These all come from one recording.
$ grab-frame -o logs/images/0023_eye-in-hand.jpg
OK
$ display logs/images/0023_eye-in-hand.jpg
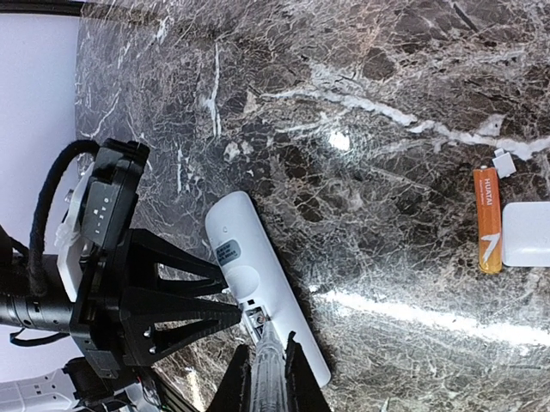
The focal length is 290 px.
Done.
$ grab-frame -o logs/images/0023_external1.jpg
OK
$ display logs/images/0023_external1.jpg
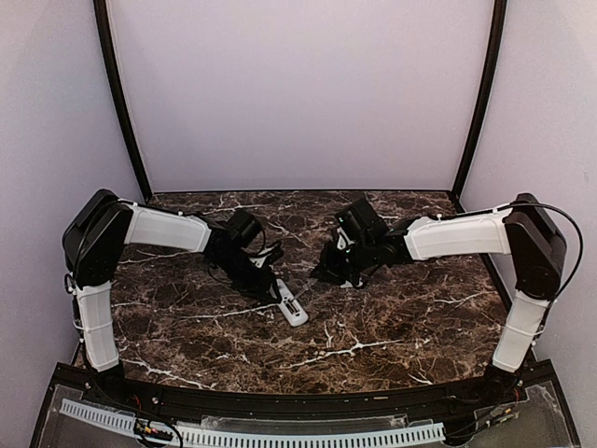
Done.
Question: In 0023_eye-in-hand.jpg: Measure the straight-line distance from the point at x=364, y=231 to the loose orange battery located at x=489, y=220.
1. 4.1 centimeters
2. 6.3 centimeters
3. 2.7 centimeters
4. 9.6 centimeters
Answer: 2

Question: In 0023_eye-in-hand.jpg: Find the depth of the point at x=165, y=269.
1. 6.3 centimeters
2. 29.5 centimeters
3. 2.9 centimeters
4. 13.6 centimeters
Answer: 2

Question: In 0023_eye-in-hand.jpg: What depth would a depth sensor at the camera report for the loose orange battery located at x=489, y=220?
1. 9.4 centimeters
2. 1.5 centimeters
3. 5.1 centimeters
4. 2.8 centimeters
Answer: 1

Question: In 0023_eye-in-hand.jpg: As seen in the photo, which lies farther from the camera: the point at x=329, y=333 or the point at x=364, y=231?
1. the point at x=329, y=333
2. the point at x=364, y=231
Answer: 1

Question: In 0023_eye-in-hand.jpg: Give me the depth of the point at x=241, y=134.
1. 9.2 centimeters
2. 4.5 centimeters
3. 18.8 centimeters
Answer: 3

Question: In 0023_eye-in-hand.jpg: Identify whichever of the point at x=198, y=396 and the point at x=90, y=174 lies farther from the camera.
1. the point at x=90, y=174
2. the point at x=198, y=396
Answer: 2

